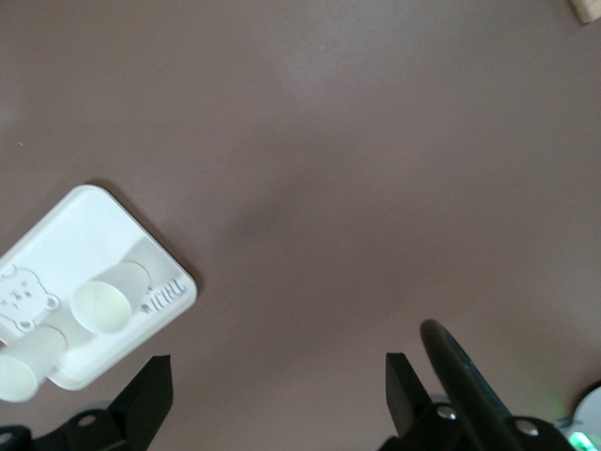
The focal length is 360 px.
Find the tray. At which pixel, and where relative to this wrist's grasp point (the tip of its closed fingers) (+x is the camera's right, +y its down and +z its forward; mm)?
[67,236], offset (-314, -47, 333)

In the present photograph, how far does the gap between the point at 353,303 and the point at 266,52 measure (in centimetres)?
35.3

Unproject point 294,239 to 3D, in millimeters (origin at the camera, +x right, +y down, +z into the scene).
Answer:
(-11, 17, 498)

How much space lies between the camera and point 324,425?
0.607m

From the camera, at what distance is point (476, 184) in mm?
466

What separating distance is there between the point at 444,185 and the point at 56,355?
0.591 metres

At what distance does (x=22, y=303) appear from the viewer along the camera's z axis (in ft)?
1.756

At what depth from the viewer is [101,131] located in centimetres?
45.5

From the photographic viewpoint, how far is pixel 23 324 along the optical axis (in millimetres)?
547

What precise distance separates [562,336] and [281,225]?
454 millimetres

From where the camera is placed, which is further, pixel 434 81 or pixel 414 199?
pixel 414 199

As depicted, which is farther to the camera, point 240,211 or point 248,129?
point 240,211

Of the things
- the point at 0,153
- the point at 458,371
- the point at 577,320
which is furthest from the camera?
the point at 577,320

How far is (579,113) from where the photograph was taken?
43.4cm

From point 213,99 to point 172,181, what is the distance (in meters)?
0.120

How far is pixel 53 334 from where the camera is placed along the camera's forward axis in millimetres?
526

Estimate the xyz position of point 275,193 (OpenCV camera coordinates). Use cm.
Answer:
(-3.5, -4.4, 47.7)

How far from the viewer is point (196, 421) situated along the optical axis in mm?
610
